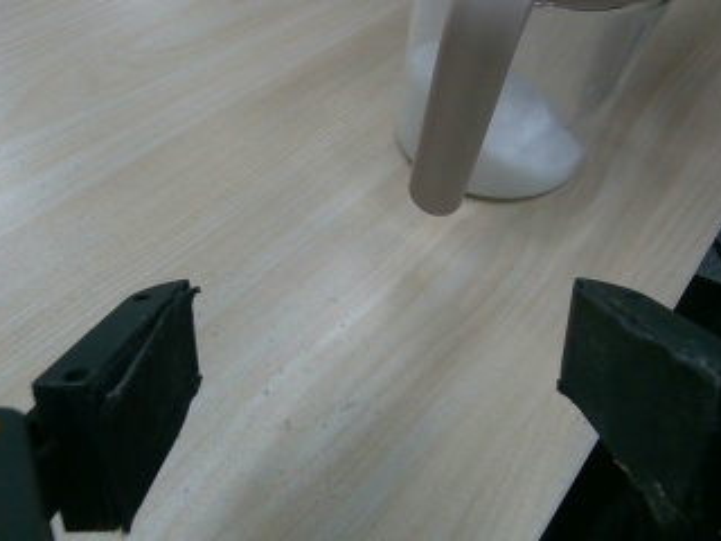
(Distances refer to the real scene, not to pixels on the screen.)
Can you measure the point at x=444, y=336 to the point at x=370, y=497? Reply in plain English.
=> Estimated: 2.1 inches.
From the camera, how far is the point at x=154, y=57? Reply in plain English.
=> Its depth is about 9.2 inches.
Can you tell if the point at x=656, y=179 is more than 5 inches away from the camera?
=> Yes
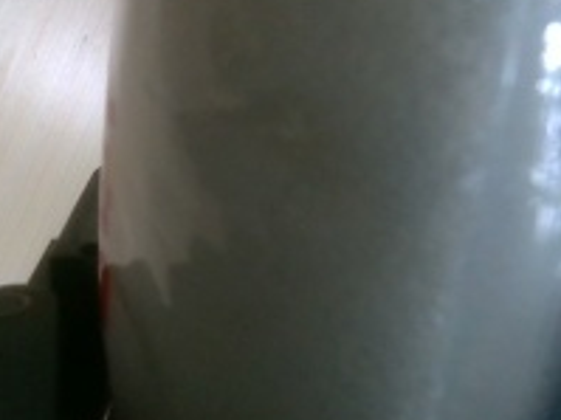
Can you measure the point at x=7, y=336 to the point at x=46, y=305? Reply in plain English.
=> Estimated: 0.3 inches.
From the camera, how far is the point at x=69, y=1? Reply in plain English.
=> Its depth is about 12.0 inches.
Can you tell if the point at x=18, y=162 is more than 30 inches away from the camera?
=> No
